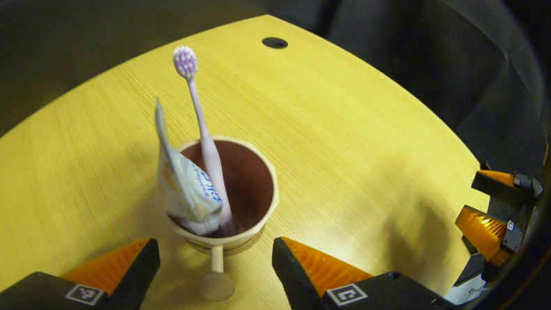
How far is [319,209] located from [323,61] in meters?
0.288

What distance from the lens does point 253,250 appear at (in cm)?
18.5

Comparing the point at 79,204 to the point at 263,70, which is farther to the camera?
the point at 263,70

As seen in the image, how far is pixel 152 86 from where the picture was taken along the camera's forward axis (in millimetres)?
258

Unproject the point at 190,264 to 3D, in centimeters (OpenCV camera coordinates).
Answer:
(-6.8, 11.3, 16.7)

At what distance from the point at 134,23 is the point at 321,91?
0.967 ft

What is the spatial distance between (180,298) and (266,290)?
7.7cm

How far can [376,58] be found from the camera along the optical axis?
22.02 inches

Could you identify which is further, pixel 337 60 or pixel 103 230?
pixel 337 60

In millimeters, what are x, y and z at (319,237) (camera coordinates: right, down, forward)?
(47, 92, 207)

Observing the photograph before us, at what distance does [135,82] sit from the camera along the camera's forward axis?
256 millimetres

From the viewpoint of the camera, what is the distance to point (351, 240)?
0.212m

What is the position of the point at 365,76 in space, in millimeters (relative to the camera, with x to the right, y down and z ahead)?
(174, -156, 368)

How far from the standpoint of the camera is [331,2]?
1.648ft

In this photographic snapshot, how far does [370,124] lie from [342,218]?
159 millimetres

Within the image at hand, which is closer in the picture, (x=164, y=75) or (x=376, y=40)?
(x=164, y=75)

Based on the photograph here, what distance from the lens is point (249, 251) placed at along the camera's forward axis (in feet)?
0.602

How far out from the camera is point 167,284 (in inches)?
5.95

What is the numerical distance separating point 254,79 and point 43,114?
334mm

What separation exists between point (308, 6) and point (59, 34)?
579 mm

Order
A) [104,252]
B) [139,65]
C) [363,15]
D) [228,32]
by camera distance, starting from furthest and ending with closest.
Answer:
[363,15] > [228,32] > [139,65] > [104,252]

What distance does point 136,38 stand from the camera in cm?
24.3

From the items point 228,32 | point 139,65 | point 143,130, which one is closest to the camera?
point 143,130
